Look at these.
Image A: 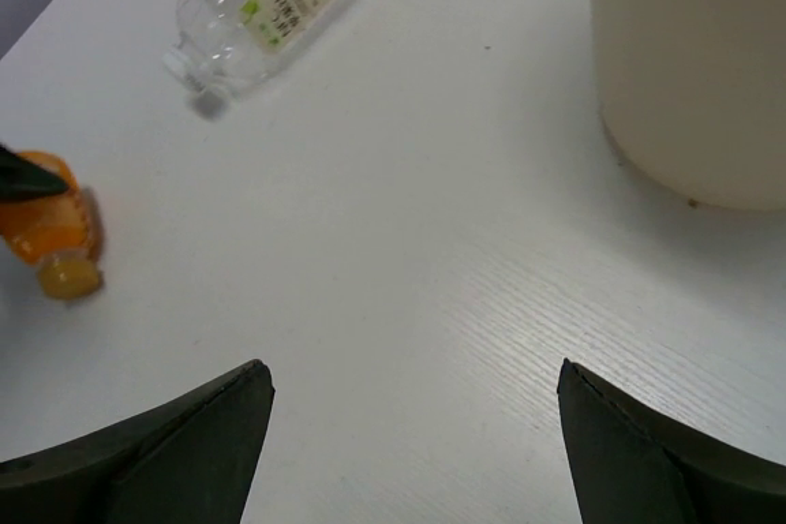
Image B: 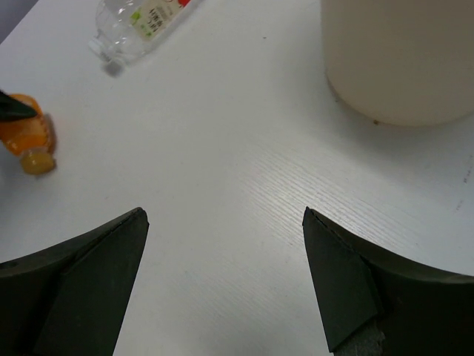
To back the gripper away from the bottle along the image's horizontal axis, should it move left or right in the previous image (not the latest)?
Right

